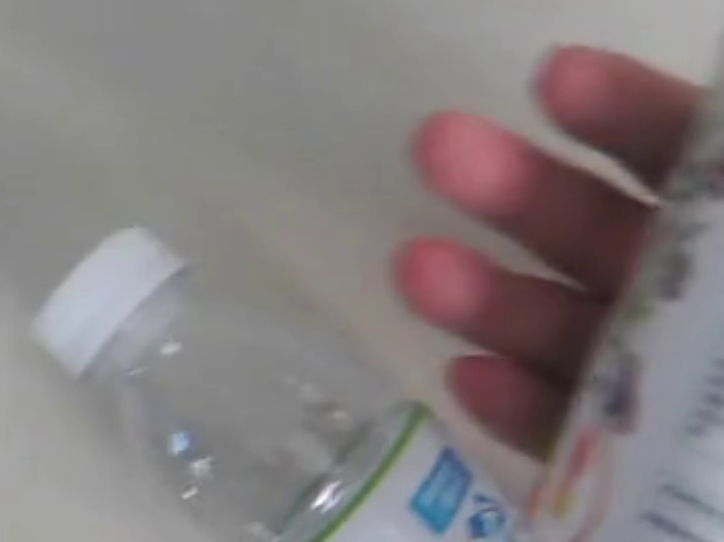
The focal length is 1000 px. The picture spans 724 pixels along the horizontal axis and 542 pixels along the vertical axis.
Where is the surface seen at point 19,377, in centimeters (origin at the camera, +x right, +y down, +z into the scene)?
(-10.2, 3.2, 30.0)

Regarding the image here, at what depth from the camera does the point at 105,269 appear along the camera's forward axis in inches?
10.05

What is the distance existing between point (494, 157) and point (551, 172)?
1.2 centimetres

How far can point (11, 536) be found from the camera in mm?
301

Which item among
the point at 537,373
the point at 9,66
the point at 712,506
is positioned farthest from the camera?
the point at 9,66

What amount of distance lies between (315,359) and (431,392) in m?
0.037

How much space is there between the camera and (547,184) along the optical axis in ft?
0.619

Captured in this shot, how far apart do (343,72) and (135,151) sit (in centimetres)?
6.6

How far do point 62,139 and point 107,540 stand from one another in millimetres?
120

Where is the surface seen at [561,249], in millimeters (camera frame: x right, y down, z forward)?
(39, -4, 194)

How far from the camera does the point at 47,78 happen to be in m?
0.297

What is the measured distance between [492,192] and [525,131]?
0.400ft

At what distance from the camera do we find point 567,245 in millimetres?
193

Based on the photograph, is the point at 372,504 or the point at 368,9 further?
the point at 368,9

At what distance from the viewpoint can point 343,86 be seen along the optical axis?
30.1 centimetres

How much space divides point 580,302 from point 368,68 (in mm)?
127

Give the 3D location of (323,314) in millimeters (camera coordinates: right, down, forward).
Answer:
(-12, 13, 302)

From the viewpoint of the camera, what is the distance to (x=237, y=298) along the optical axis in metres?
0.301

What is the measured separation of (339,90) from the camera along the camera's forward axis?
0.301 m

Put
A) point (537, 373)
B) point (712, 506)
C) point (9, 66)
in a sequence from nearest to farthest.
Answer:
point (712, 506) → point (537, 373) → point (9, 66)

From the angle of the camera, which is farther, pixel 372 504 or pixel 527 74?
pixel 527 74

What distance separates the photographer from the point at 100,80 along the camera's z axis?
29.8 cm

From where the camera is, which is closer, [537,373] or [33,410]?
[537,373]
